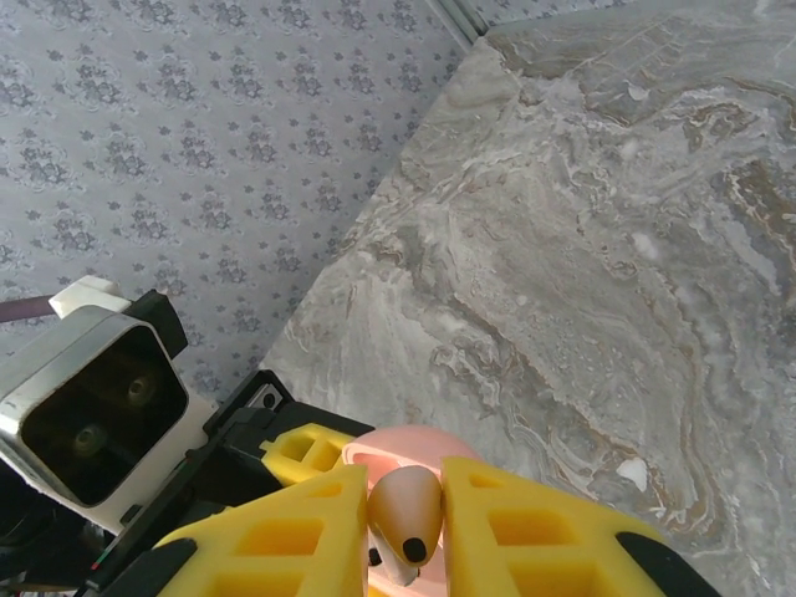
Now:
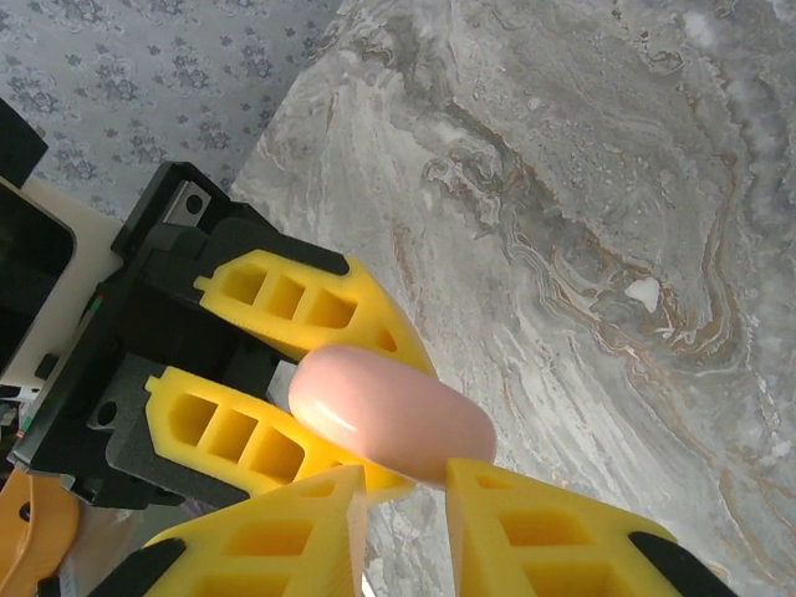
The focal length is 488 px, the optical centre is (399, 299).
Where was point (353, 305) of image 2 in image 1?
moved
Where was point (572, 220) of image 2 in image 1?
[563, 403]
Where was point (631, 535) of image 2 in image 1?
on the gripper
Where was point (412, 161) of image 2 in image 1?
[421, 347]
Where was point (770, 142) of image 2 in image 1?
[717, 337]
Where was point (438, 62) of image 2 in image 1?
[440, 264]
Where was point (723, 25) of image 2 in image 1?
[663, 243]
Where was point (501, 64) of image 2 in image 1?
[492, 267]
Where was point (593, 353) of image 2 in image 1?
hidden
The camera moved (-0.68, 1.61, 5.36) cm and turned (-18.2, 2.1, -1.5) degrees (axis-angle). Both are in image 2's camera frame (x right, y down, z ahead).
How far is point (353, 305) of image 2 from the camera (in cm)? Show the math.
Match in image 1: it moved, so can't triangulate
Depth by eye ≈ 12.4 cm
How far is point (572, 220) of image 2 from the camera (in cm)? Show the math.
Match in image 1: (563, 403)
Lens distortion: small
Without the rotation = (563, 403) rotated by (18.2, -2.1, 1.5) degrees = (540, 250)
Parallax in x = 540 - 572 = -32 px
Pixels from centre = 540 - 399 = 141 px
Depth = (focal length * move right - pixels from centre * move ahead) / parallax = (488 * (-0.68) - 141 * 5.36) / (-32) = (-331.84 - 755.76) / (-32) = -1087.6 / (-32) = 34.0 cm
